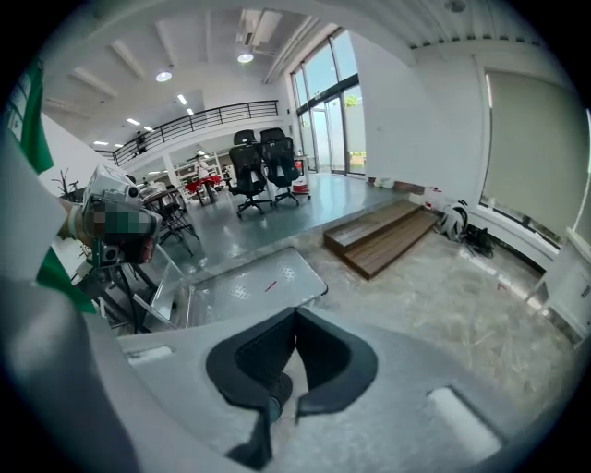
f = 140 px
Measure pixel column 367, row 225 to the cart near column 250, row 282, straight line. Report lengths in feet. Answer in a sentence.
A straight line from pixel column 367, row 225 to the cart near column 250, row 282 would be 4.6 feet long.
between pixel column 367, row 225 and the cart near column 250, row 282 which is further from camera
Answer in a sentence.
In terms of distance to the camera, between pixel column 367, row 225 and the cart near column 250, row 282 the larger belongs to pixel column 367, row 225.
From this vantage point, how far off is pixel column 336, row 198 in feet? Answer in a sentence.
From where the picture was taken, pixel column 336, row 198 is about 7.2 feet away.
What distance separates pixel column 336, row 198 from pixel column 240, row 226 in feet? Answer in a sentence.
The distance from pixel column 336, row 198 to pixel column 240, row 226 is 5.1 feet.
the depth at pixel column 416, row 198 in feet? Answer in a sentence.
From the lens, pixel column 416, row 198 is about 6.6 feet away.
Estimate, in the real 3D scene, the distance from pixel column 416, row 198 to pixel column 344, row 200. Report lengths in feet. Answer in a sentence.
As the crow flies, pixel column 416, row 198 to pixel column 344, row 200 is 4.7 feet.
